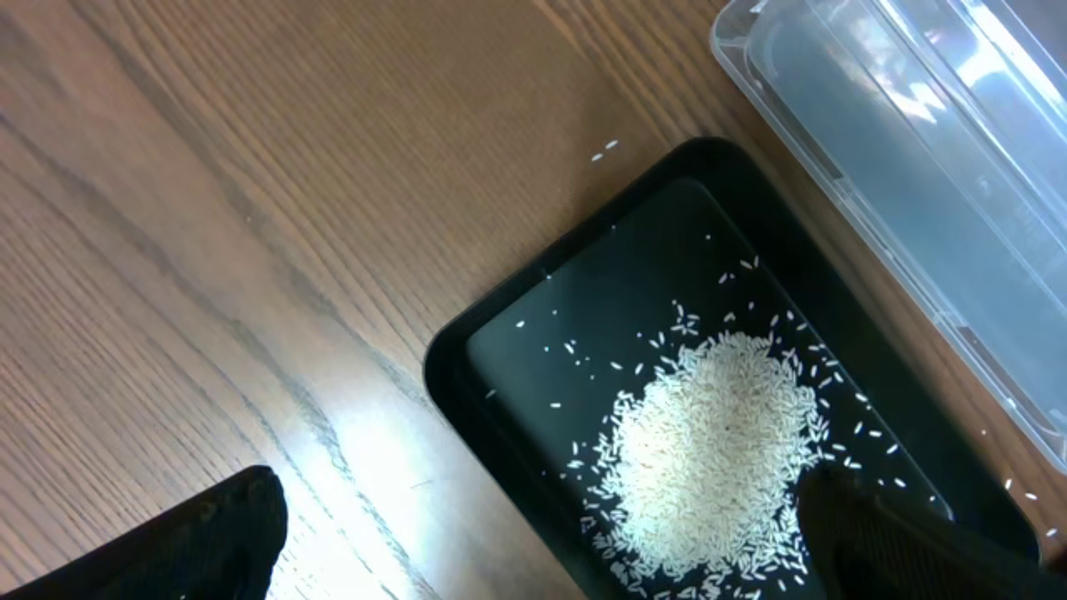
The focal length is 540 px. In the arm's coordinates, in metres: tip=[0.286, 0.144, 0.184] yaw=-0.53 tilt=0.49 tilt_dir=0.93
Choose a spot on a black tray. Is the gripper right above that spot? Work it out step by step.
Black tray: pixel (697, 217)
Spot straight below the gripper: (513, 378)
Gap right in the picture ~ 0.097 m
Gap up in the picture ~ 0.086 m
Picture right, in the arm's axes = (cos(yaw), sin(yaw)) = (cos(-0.53), sin(-0.53)) = (0.863, -0.506)
Picture up, in the arm's axes = (-sin(yaw), cos(yaw)) = (0.506, 0.863)
Move = gap right * picture right + gap up * picture up = 0.097 * (0.863, -0.506) + 0.086 * (0.506, 0.863) = (0.127, 0.025) m
Goal = tip + move = (0.286, 0.144) + (0.127, 0.025) = (0.413, 0.169) m
Length of the move = sqrt(0.127**2 + 0.025**2) = 0.129 m
Lined up (within 0.02 m)? 0.129 >= 0.02, so no
